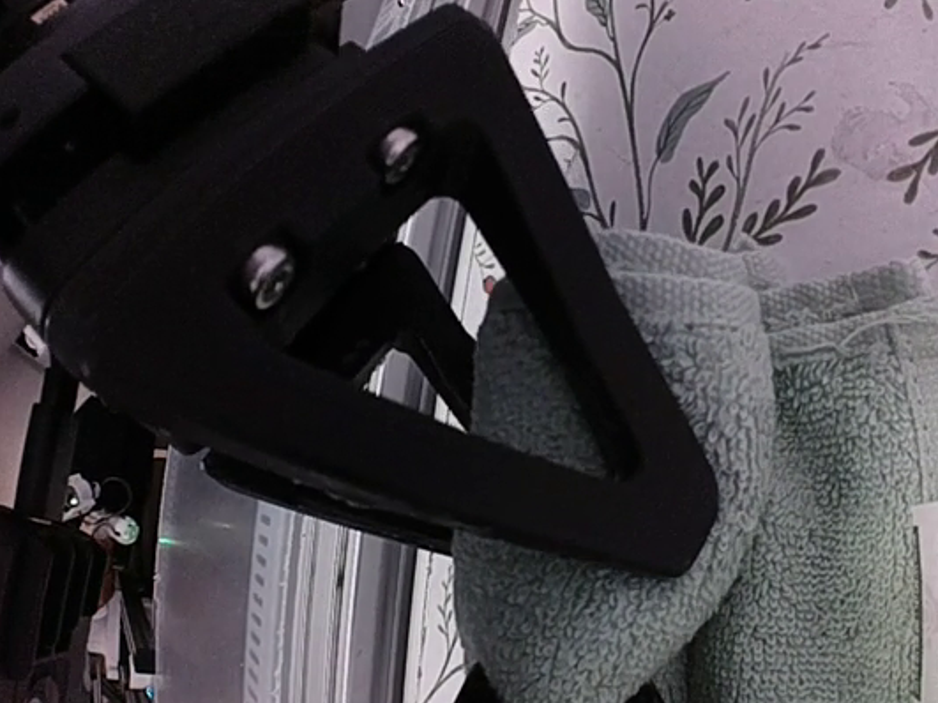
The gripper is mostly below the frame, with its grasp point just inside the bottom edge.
What planar move lines the claw up with the green towel seen at <845, 403>, no forward motion? Answer in a sentence.
To aim the arm at the green towel seen at <845, 403>, jog it 4.8cm right and 4.3cm up.
What advance is still needed to bring the fingertips level with the green towel seen at <845, 403>? Answer in a sentence.
Along the gripper's pointing direction, the green towel seen at <845, 403> lies ahead of the fingertips by 2.1cm.
